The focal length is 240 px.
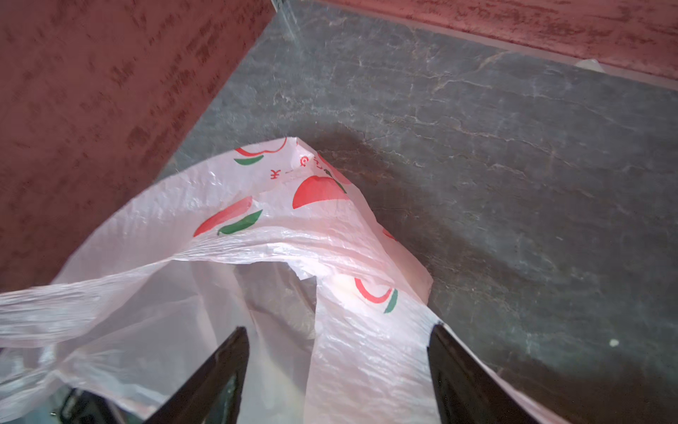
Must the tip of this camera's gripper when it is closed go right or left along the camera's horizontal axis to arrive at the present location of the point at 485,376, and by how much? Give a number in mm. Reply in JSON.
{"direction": "right", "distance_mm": 44}

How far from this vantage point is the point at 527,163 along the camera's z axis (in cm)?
29.4

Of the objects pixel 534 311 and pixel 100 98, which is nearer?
pixel 534 311

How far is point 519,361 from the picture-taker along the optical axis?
9.57 inches

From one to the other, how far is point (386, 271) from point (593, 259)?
23.8cm

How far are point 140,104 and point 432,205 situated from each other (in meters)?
0.525

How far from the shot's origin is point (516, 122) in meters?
0.312

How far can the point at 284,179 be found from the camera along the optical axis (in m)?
0.237

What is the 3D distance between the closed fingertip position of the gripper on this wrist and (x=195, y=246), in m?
0.141

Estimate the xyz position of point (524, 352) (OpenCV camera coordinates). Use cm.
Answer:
(19.5, 14.0, 24.4)

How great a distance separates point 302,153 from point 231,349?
0.684 ft

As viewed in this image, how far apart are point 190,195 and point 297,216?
0.387ft

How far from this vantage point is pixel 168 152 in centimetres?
51.2

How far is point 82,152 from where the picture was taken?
15.67 inches

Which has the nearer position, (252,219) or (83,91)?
(252,219)

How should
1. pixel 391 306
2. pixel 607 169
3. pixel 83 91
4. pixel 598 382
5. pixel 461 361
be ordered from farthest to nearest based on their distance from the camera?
pixel 83 91 > pixel 607 169 > pixel 598 382 > pixel 391 306 > pixel 461 361

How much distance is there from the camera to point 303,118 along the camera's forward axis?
0.405 m

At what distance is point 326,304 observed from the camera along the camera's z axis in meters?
0.242

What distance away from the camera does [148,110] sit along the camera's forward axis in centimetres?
44.7

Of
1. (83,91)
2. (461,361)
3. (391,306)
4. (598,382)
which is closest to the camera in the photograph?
(461,361)

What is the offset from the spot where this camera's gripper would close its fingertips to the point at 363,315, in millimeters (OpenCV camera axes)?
(28, 45, 128)

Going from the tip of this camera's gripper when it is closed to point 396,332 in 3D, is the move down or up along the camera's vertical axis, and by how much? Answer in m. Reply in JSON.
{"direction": "down", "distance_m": 0.050}

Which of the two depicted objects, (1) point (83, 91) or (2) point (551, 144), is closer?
(2) point (551, 144)

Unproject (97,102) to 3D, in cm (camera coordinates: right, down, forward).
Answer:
(-38.4, -15.6, 38.6)

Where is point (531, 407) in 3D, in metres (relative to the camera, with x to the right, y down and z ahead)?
(0.169, 0.162, 0.204)

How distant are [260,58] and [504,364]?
582 mm

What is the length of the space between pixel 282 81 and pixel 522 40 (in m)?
0.380
